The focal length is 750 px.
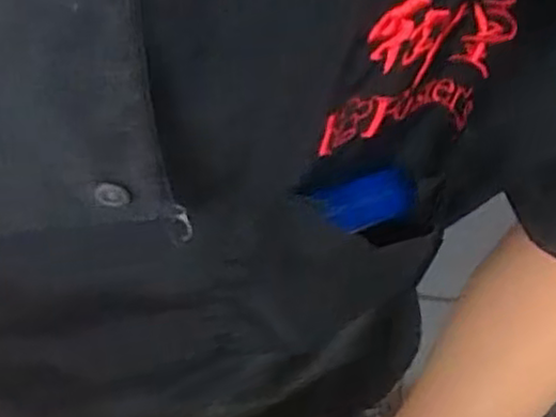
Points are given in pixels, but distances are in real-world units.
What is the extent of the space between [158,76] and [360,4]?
2.55 inches

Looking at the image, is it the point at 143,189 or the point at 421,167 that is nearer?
the point at 143,189

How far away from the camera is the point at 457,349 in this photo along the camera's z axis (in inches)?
15.52

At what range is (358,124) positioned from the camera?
0.28 meters

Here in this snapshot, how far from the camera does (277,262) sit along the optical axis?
304mm

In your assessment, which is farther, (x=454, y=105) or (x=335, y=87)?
(x=454, y=105)

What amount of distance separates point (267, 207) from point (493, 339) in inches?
6.57

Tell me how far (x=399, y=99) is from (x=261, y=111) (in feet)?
0.17

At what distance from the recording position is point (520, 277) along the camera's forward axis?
374 millimetres

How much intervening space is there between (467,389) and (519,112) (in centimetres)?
17.9

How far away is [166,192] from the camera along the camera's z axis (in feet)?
0.84

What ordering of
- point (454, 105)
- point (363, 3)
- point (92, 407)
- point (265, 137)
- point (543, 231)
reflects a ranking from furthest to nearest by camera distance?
point (92, 407) > point (543, 231) > point (454, 105) > point (265, 137) > point (363, 3)

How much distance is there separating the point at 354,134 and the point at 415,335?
39.5 centimetres

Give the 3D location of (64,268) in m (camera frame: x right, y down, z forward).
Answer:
(-0.078, 0.023, 0.302)

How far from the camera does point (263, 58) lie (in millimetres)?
244

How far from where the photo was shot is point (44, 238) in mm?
284

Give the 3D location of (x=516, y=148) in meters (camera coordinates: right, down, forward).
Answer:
(0.090, -0.023, 0.275)

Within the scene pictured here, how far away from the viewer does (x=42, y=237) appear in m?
0.28

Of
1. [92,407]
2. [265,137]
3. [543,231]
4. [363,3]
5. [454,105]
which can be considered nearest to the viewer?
[363,3]

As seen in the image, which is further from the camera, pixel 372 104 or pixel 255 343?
pixel 255 343

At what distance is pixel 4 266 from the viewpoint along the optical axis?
30.2cm

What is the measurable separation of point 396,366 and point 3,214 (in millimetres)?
434

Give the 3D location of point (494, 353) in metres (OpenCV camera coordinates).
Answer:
(0.113, 0.076, 0.380)
